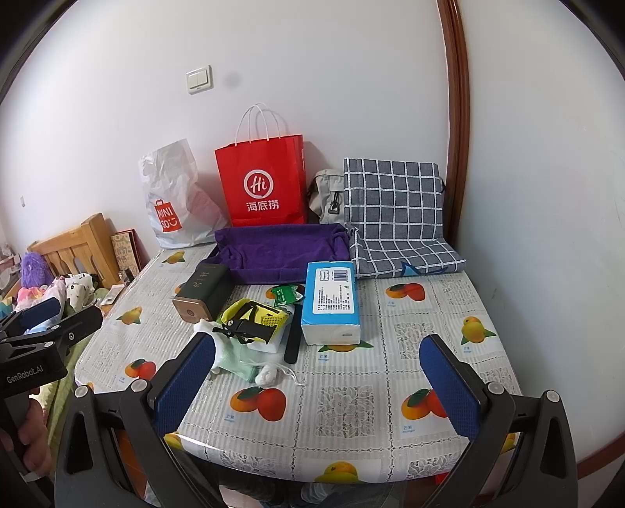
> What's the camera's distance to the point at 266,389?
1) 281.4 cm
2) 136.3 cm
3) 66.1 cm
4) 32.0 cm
4
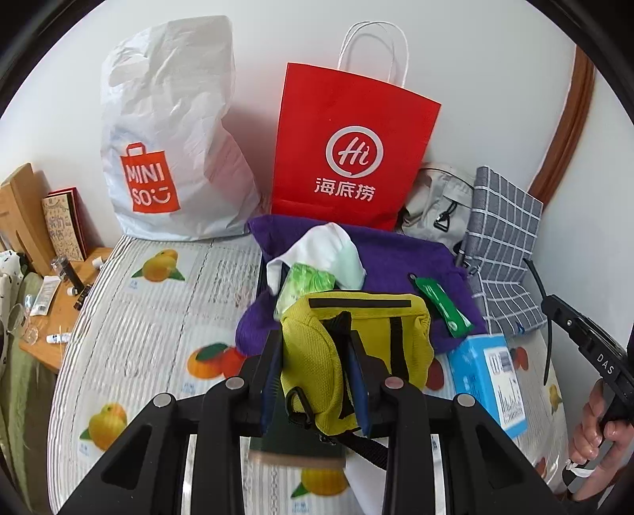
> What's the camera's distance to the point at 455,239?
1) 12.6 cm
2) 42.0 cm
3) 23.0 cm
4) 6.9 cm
2
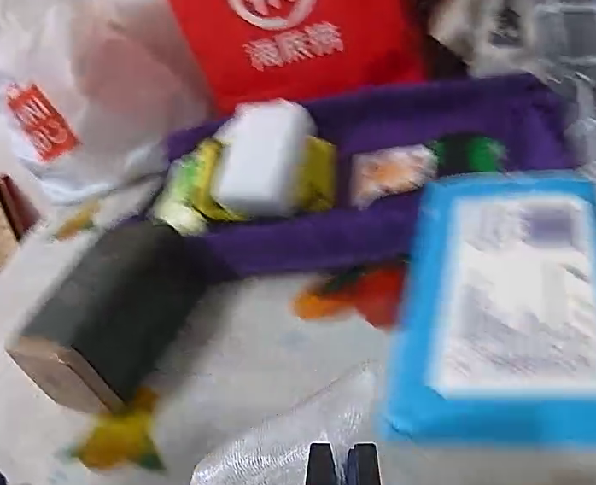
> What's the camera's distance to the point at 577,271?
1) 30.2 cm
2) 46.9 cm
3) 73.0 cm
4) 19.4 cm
4
